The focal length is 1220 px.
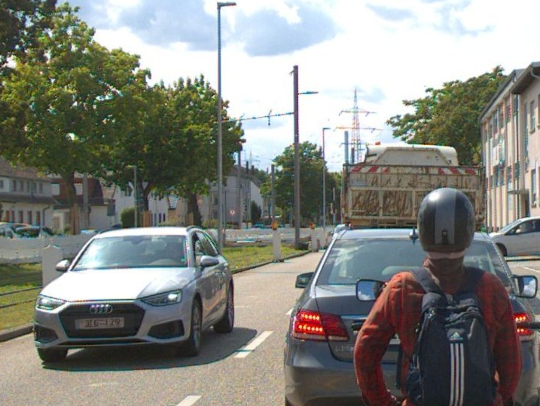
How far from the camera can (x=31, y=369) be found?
14.0m

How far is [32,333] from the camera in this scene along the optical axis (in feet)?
61.3

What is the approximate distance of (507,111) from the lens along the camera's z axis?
211ft

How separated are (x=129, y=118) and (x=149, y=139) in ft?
40.2

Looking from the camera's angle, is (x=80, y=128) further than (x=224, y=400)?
Yes

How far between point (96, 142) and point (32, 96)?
19.6ft

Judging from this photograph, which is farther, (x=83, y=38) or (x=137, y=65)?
(x=137, y=65)

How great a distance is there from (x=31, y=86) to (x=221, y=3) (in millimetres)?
18093

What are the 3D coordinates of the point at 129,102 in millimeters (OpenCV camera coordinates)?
(-6501, -4507, 58870)

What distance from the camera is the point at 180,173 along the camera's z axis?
3005 inches

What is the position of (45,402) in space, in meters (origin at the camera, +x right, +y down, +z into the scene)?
(-1.97, 1.69, 11.16)

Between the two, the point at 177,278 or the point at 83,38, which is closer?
the point at 177,278

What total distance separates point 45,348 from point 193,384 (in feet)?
16.2

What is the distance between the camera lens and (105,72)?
195ft

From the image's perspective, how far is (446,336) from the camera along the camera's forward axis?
4.50 m

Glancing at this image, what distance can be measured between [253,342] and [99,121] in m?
44.9

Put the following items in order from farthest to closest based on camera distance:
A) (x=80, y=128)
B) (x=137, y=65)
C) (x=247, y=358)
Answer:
1. (x=137, y=65)
2. (x=80, y=128)
3. (x=247, y=358)

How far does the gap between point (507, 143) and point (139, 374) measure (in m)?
56.2

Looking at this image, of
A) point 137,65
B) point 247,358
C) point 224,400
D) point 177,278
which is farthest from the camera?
point 137,65

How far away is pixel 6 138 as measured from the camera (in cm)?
4695

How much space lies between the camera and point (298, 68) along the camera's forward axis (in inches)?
2772

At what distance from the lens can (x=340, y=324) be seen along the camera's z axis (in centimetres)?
803

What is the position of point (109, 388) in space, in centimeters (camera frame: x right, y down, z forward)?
(-153, 169, 1199)
